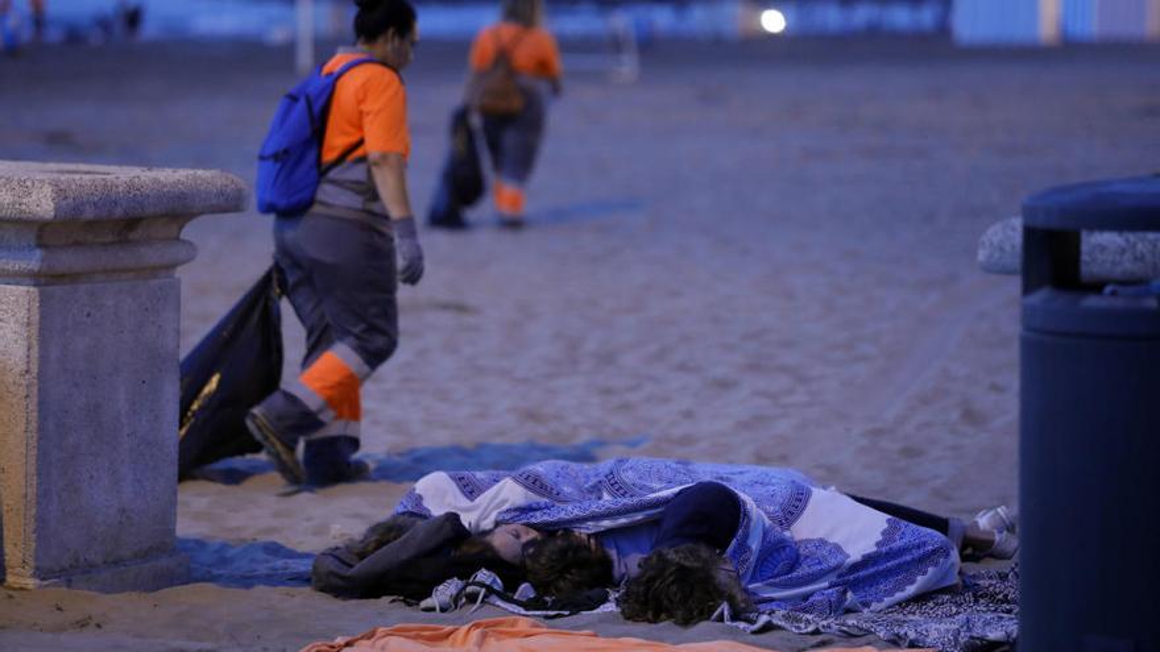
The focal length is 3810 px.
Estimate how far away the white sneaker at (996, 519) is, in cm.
1176.6
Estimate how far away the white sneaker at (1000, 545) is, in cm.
1127.3
